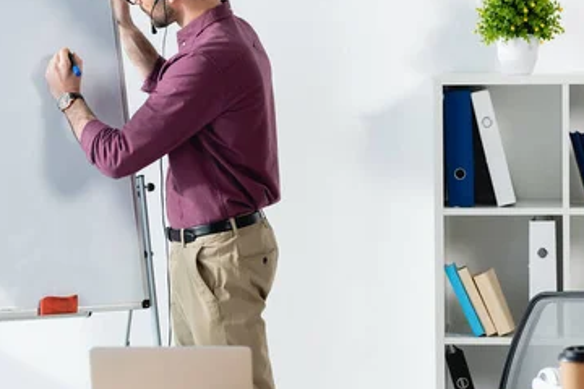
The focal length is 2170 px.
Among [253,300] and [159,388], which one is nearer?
[159,388]

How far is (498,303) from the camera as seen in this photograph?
6.57 metres

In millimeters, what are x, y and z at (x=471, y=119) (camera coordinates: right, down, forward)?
(538, -227, 6517)

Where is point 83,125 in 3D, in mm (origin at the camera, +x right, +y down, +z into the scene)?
(-504, -167, 5228)

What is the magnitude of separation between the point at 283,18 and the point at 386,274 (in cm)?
89

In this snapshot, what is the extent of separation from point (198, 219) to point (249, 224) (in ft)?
0.40

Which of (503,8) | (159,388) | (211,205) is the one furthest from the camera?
(503,8)

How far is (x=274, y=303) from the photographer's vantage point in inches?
277

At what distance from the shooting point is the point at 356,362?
7029 mm

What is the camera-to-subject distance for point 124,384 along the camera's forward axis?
3.38 metres

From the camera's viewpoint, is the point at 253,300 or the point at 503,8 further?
the point at 503,8

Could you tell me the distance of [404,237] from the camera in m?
6.99

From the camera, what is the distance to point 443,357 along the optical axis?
6482mm

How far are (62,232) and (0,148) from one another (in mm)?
264

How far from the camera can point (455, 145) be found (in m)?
6.54

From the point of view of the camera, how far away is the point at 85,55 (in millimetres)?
5526

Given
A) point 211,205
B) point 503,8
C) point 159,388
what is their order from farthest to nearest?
point 503,8 > point 211,205 > point 159,388

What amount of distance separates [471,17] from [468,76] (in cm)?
52

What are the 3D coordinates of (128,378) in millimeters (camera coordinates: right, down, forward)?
(-254, 287, 3369)

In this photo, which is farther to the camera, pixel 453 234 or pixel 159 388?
pixel 453 234

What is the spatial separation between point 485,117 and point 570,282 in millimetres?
704

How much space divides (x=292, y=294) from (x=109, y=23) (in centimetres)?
171

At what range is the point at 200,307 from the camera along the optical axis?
5.28m
